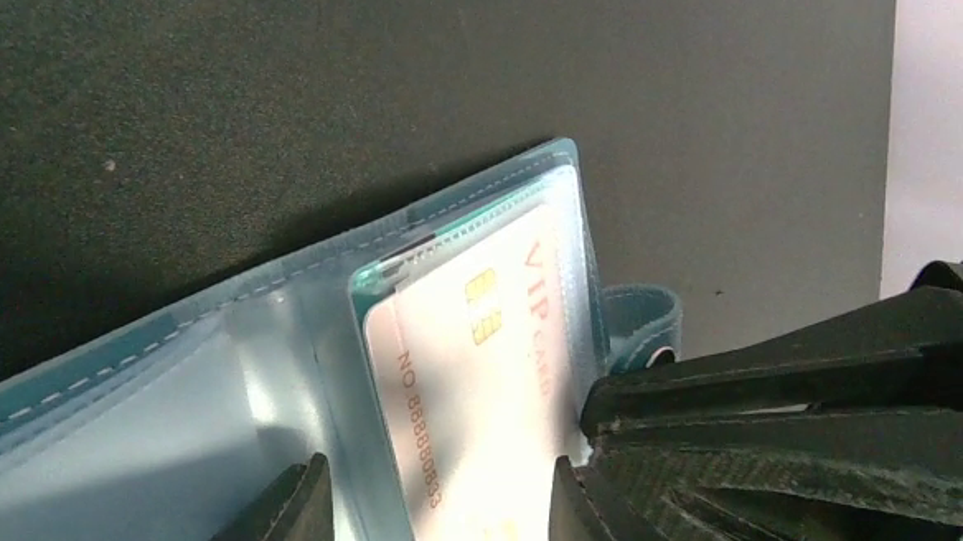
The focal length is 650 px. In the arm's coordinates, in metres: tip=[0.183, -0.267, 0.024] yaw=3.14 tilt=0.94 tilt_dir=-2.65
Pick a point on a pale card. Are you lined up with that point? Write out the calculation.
Pale card: pixel (465, 343)
Spot straight below the gripper: (417, 490)
Offset right in the picture ~ 0.011 m
Offset up in the picture ~ 0.021 m
Picture right, in the arm's axes = (cos(yaw), sin(yaw)) = (cos(3.14), sin(3.14)) = (-1.000, 0.002)
Picture up, in the arm's axes = (-sin(yaw), cos(yaw)) = (-0.002, -1.000)
Move = offset right * picture right + offset up * picture up = 0.011 * (-1.000, 0.002) + 0.021 * (-0.002, -1.000) = (-0.011, -0.021) m
Goal = tip + move = (0.183, -0.267) + (-0.011, -0.021) = (0.172, -0.288) m
Distance to move = sqrt((-0.011)**2 + (-0.021)**2) = 0.024 m
Lined up (within 0.02 m)? 0.024 >= 0.02, so no
